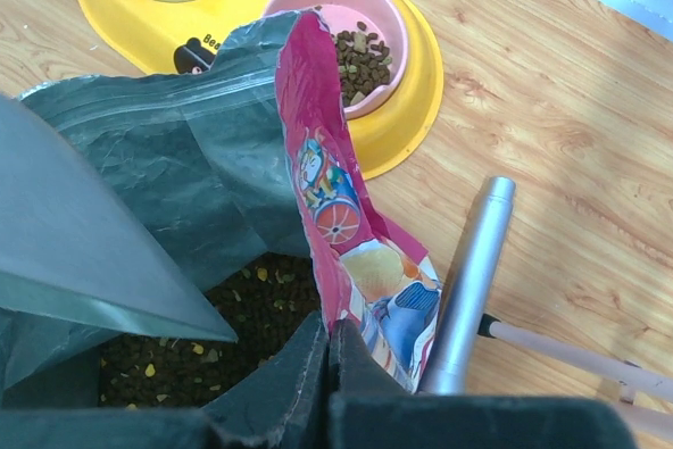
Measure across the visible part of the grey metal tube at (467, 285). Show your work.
Actual size ≈ 3.1 cm
Opposite edges: (452, 282), (488, 291)
Size in the image = sqrt((488 - 452)^2 + (291 - 282)^2) = 37 px
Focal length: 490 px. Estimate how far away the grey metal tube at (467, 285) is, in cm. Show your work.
Depth = focal length * actual size / size in the image = 490 * 3.1 / 37 = 41.1 cm
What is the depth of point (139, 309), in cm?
11.5
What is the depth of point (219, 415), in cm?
7.7
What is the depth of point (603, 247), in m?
0.458
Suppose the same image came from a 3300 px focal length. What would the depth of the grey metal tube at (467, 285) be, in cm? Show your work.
Depth = focal length * actual size / size in the image = 3300 * 3.1 / 37 = 276.5 cm
